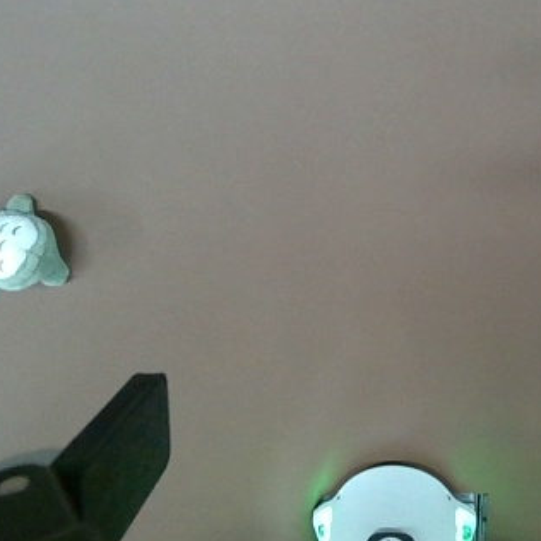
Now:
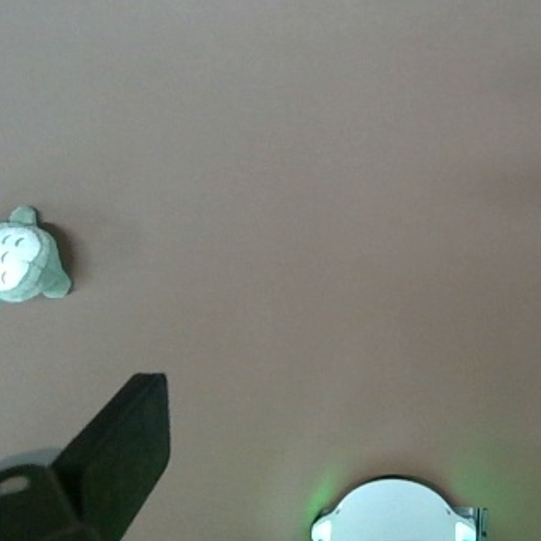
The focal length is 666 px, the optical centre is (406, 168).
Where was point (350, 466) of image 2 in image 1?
[350, 453]
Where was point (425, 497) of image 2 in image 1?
[425, 483]
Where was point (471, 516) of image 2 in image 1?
[472, 501]
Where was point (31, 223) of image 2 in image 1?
[28, 211]
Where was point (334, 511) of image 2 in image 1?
[335, 497]
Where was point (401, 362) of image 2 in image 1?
[401, 349]
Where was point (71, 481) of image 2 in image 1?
on the gripper
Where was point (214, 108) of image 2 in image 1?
[211, 95]
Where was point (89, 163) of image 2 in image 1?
[86, 151]
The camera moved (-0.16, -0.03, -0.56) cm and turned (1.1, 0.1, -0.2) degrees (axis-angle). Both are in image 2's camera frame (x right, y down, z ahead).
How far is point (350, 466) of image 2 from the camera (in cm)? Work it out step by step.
Same point in image 1: (350, 453)
Lens distortion: small
With the camera's turn undone = (350, 453) rotated by (-1.1, -0.1, 0.2) degrees = (347, 468)
Shift in x = 347 − 350 = -3 px, too small to triangulate
Estimated depth ≈ 74.9 cm
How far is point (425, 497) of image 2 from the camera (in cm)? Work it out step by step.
Same point in image 1: (425, 483)
Lens distortion: small
With the camera's turn undone = (425, 483) rotated by (-1.1, -0.1, 0.2) degrees = (423, 499)
Shift in x = 423 − 425 = -2 px, too small to triangulate
Estimated depth ≈ 74.5 cm
